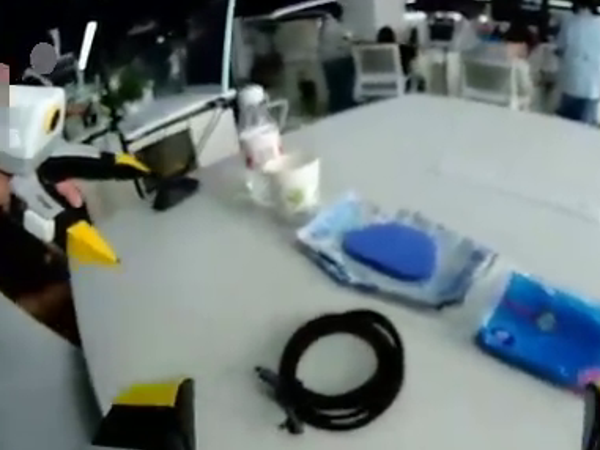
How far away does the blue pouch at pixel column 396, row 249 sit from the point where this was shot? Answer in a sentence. The camera is 34.4cm from the blue pouch at pixel column 396, row 249.
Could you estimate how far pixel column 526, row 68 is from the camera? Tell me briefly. Estimated at 191.7cm.
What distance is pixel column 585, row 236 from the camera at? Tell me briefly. About 30.1cm from the camera.
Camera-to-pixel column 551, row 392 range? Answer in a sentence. That's 17.2cm.
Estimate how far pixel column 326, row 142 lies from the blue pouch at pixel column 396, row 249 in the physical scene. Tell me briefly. ~44.4cm
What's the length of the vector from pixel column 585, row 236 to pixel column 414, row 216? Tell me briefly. approx 22.6cm
